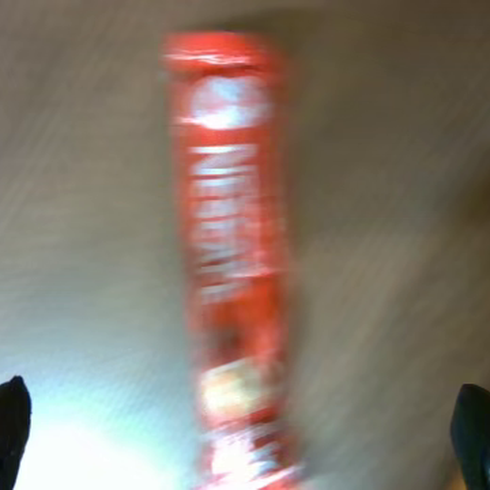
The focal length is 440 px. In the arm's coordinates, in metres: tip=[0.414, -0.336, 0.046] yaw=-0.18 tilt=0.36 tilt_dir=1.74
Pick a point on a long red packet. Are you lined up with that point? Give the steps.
Long red packet: pixel (223, 259)
Going straight down, the gripper lands at: (260, 340)
Error right in the image ≈ -0.011 m
Error up in the image ≈ 0.025 m
Image right, in the arm's axes = (cos(yaw), sin(yaw)) = (cos(-0.18), sin(-0.18)) = (0.984, -0.179)
Image up, in the arm's axes = (-sin(yaw), cos(yaw)) = (0.179, 0.984)
Move = error right * image right + error up * image up = -0.011 * (0.984, -0.179) + 0.025 * (0.179, 0.984) = (-0.006, 0.027) m
Goal = tip + move = (0.414, -0.336) + (-0.006, 0.027) = (0.408, -0.309) m
Distance to move = sqrt((-0.006)^2 + 0.027^2) = 0.028 m
Lined up (within 0.02 m)? 0.028 >= 0.02, so no
